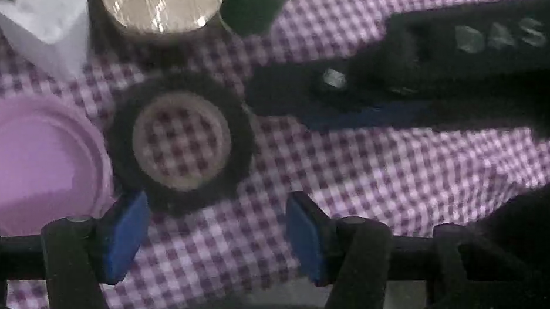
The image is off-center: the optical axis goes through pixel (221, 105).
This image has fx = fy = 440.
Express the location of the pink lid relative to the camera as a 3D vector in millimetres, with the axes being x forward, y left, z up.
(187, 85, -30)
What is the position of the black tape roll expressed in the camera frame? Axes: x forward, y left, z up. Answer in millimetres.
(185, 23, -45)
